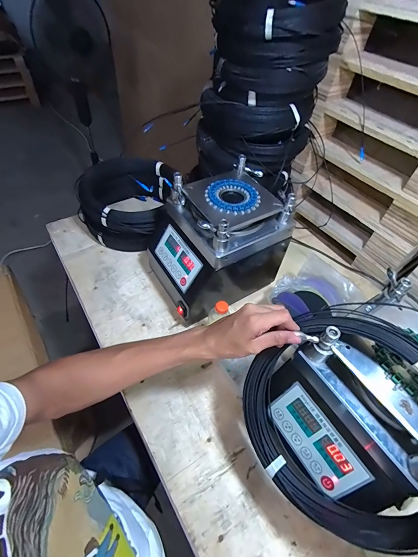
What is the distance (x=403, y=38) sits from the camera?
2.596 ft

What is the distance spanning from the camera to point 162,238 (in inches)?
26.92

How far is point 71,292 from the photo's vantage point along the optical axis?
157.2 centimetres

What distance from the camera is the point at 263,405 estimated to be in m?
0.47

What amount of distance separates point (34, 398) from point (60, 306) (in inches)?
53.63

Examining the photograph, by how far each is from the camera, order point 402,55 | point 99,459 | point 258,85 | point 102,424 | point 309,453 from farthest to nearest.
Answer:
point 102,424 → point 402,55 → point 258,85 → point 99,459 → point 309,453

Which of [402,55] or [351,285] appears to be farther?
[402,55]

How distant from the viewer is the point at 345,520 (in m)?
0.37

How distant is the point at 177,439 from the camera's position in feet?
1.82

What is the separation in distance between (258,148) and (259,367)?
0.64 meters

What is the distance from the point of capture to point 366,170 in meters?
0.86

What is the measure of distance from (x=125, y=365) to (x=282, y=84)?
0.74 meters

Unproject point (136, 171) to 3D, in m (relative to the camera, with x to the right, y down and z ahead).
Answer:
(-0.242, -0.355, 0.934)

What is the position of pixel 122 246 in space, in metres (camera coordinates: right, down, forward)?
(-0.264, -0.097, 0.861)

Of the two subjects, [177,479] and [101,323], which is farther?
[101,323]

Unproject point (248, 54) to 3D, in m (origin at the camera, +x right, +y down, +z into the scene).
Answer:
(0.092, -0.521, 0.654)

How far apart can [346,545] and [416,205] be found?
2.633ft

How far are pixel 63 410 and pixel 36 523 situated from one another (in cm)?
17.0

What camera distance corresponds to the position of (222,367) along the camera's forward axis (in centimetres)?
64.4

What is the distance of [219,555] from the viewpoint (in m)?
0.46

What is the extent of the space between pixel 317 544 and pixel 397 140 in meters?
0.92

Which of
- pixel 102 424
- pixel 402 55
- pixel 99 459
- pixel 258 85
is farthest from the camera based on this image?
pixel 102 424

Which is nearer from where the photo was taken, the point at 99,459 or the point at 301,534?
the point at 301,534
